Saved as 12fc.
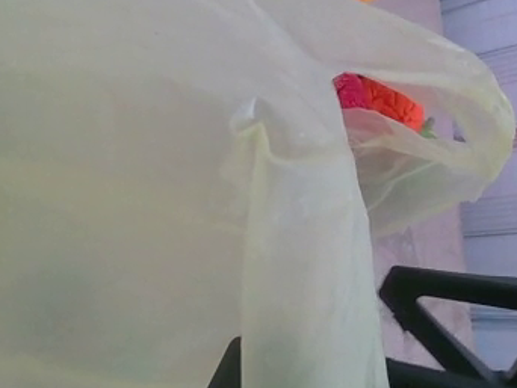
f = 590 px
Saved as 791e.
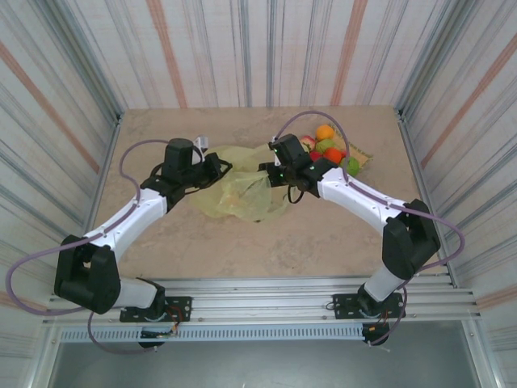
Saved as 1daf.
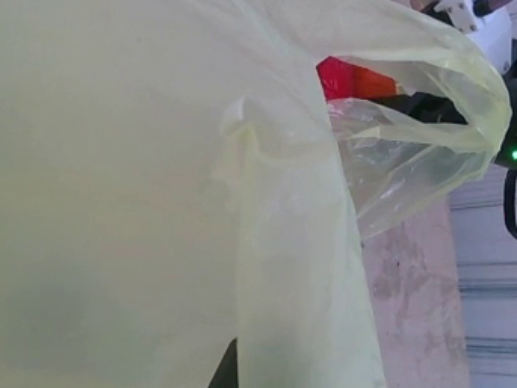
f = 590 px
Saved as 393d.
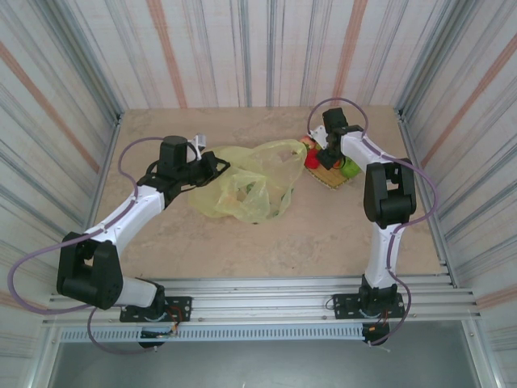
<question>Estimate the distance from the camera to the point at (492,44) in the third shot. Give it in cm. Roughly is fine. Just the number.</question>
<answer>35</answer>
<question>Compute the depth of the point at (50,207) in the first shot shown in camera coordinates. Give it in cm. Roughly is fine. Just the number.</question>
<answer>26</answer>
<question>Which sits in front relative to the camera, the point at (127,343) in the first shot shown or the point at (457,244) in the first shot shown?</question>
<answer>point at (127,343) in the first shot shown</answer>
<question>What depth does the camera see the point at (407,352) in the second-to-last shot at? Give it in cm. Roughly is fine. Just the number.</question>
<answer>58</answer>
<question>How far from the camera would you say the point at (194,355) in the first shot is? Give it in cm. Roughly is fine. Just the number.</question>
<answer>30</answer>
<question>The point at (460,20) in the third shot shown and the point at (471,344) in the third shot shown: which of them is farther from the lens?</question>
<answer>point at (471,344) in the third shot shown</answer>
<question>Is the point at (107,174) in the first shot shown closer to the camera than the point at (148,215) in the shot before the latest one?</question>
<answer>Yes</answer>
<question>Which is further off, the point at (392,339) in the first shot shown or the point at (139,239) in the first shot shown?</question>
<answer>point at (392,339) in the first shot shown</answer>
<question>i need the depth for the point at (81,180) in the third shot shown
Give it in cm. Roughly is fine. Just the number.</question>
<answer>29</answer>
